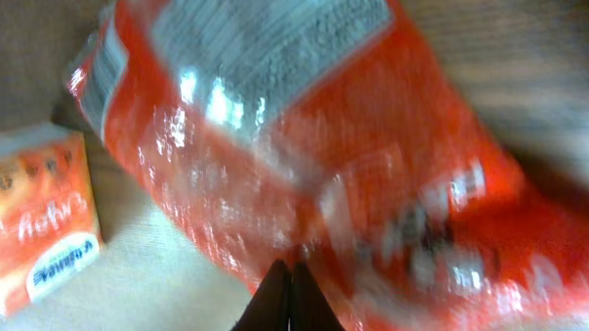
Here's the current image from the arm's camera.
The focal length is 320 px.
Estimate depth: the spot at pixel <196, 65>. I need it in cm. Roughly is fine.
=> ~8 cm.
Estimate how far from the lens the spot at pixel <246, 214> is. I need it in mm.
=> ~94 mm.
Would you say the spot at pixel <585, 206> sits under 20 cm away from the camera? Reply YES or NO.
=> YES.
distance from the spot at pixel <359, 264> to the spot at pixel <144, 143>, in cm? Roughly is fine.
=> ~7 cm.
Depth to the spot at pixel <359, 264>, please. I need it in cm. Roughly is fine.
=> ~9 cm.
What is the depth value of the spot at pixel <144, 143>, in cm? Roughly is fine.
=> ~9 cm.
